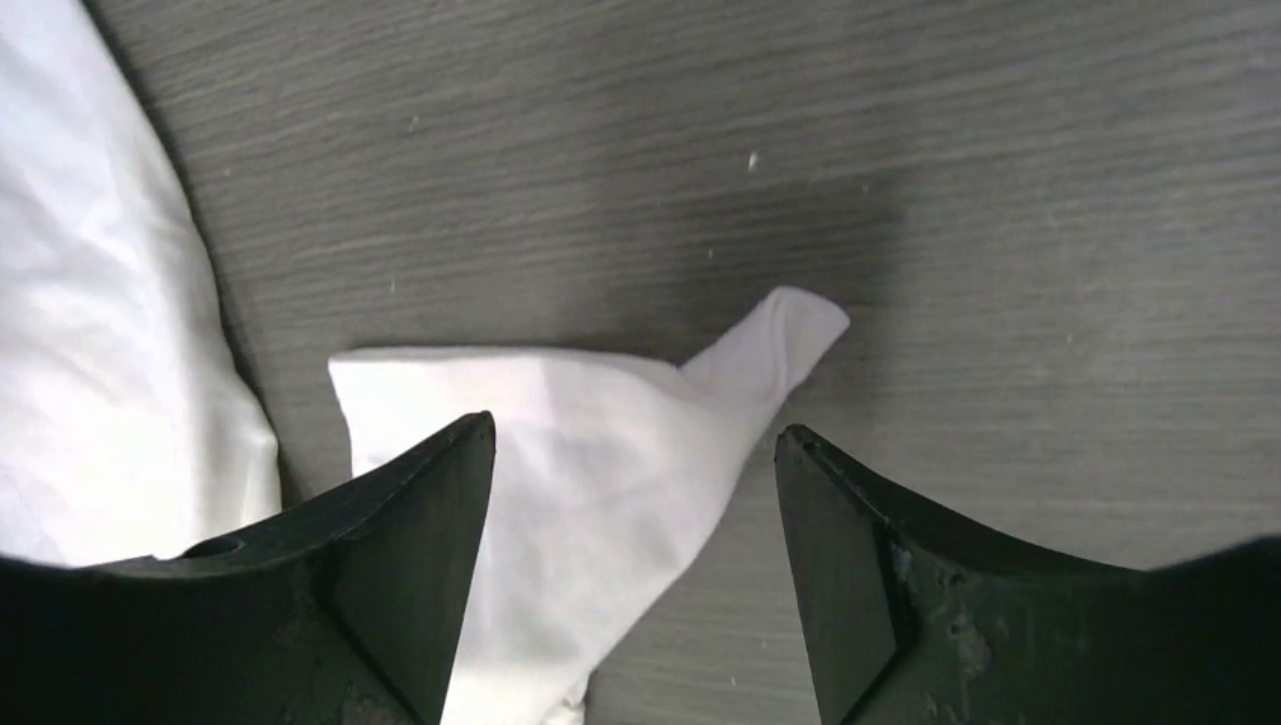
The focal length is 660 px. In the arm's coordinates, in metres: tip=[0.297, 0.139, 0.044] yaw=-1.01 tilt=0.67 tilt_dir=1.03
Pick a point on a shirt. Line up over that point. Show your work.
Shirt: at (605, 431)
Spot straight below the gripper: (657, 410)
Offset right in the image ≈ -0.016 m
Offset up in the image ≈ -0.010 m
Image right, in the arm's axes = (cos(yaw), sin(yaw)) = (cos(-1.01), sin(-1.01)) = (0.532, -0.847)
Image up, in the arm's axes = (-sin(yaw), cos(yaw)) = (0.847, 0.532)
Move = offset right × image right + offset up × image up = -0.016 × (0.532, -0.847) + (-0.010) × (0.847, 0.532) = (-0.017, 0.008) m
Target = tip + move = (0.297, 0.139) + (-0.017, 0.008) = (0.280, 0.147) m
Length of the move = √((-0.017)² + 0.008²) = 0.019 m
Lined up before moving (within 0.02 m)? 0.019 < 0.02, so yes
